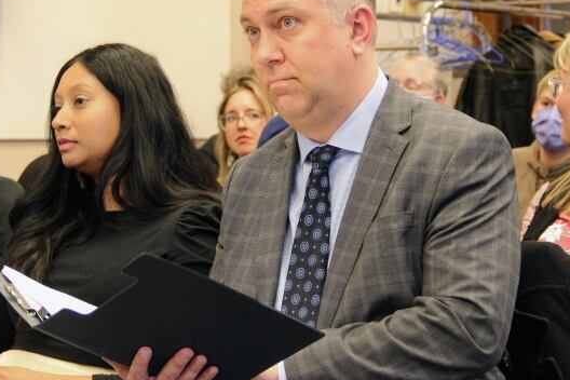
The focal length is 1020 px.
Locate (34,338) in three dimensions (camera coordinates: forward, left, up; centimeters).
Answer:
(243, 60, -35)

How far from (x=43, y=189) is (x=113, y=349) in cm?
111

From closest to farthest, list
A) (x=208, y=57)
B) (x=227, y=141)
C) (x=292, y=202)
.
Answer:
1. (x=292, y=202)
2. (x=227, y=141)
3. (x=208, y=57)

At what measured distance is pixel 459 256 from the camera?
172cm

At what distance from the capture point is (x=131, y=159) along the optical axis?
2562 mm

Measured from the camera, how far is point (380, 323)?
172 centimetres

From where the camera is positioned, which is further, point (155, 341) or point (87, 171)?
point (87, 171)

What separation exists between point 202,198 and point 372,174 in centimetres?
82

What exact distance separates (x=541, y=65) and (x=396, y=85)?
3.02 metres

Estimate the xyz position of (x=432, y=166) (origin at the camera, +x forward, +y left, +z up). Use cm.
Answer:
(179, -26, 4)

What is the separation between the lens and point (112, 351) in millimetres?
1677

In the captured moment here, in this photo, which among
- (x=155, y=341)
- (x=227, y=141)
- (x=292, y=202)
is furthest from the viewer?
(x=227, y=141)

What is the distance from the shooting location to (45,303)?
6.15 feet

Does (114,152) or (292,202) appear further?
(114,152)

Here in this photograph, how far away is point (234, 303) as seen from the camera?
4.99 ft

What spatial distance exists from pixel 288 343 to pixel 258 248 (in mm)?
421

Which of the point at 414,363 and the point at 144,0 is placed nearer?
the point at 414,363

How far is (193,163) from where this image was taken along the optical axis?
2.66 metres

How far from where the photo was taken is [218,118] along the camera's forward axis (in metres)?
4.60

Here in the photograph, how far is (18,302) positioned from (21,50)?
305cm

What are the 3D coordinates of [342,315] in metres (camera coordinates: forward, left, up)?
(1.79, -0.10, -0.22)

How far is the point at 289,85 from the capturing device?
1889 millimetres

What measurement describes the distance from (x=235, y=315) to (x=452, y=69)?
3848mm
